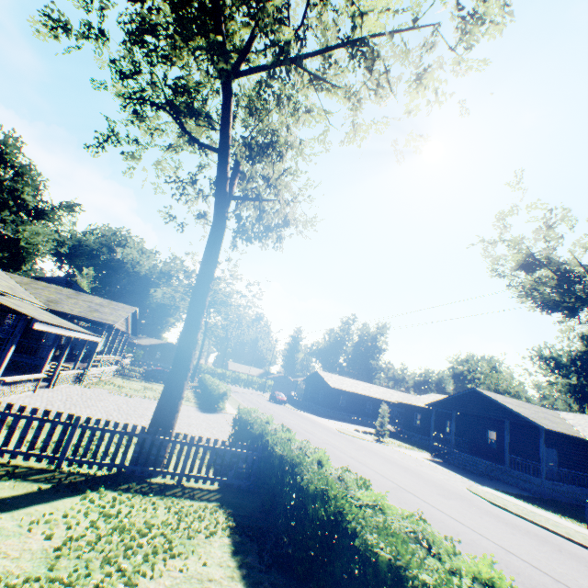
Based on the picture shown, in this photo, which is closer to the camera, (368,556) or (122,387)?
(368,556)

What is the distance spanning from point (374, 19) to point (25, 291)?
84.1ft

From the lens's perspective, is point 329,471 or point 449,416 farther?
point 449,416

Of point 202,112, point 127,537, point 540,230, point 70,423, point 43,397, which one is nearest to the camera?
point 127,537

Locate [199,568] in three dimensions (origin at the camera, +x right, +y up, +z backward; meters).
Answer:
(-1.63, -4.76, -5.10)

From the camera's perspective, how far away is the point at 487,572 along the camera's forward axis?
3451mm

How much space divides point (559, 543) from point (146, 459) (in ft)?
50.1

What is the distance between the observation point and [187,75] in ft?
45.4

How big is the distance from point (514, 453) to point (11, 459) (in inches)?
1368

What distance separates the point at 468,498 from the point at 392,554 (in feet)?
49.2

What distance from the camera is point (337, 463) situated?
50.4 ft

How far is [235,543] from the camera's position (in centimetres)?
609

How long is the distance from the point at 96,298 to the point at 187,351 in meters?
21.7

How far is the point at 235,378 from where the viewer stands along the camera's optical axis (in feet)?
240

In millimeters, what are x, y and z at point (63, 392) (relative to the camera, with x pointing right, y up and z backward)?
(-13026, -5590, -16641)

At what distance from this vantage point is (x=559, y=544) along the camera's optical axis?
36.3 feet

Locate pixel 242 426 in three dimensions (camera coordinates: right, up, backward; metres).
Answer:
(-2.18, -5.58, -12.35)

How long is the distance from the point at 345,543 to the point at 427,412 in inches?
1489

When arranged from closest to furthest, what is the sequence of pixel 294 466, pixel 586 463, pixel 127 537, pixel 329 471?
pixel 127 537
pixel 329 471
pixel 294 466
pixel 586 463

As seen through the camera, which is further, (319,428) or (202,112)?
(319,428)

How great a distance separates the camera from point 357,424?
4288cm

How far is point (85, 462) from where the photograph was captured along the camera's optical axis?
7.68m

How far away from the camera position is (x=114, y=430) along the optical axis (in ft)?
26.3
